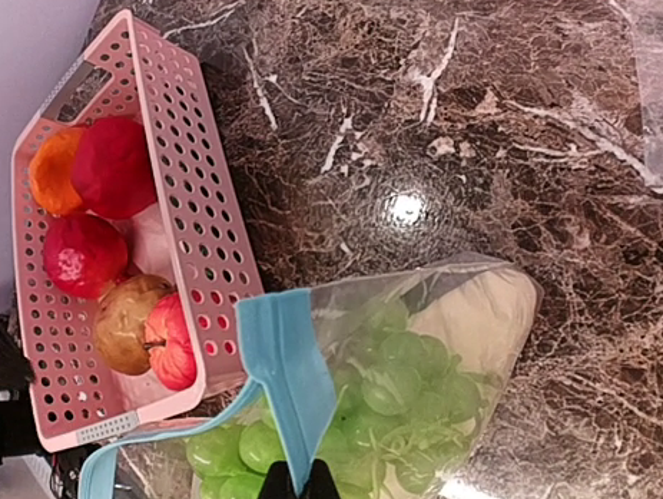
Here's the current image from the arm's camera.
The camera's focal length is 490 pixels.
Prompt: whats closer to the camera the surface at x=2, y=168 or the surface at x=381, y=197
Response: the surface at x=381, y=197

Prompt: Estimate the camera's range to the surface at x=255, y=188. Roughly is fine. Write numbers in words.
Response: three hundred thirty-eight millimetres

Prompt: The surface at x=327, y=217 from the surface at x=513, y=215, distance? Roughly is fine. Write numbers in words.
Response: one hundred fourteen millimetres

Prompt: What distance is the surface at x=564, y=406 from the camera at? Roughly is fine. Write numbers in words.
Response: two hundred eighteen millimetres

Prompt: Need to know if the surface at x=513, y=215 is further from the camera than the surface at x=327, y=217.
Response: nope

Prompt: distance from camera to the surface at x=441, y=59? Roughly is fine. Write numbers in words.
Response: two hundred seventy-three millimetres

Prompt: For the log: distance between the surface at x=564, y=406 and the surface at x=441, y=59? Roughly is fine. Write numbers in words.
Response: two hundred four millimetres

Prompt: Could you tell me how far apart the surface at x=381, y=197 and the surface at x=255, y=188 really are? Roughly is fine. Write numbers in words.
Response: ninety-eight millimetres

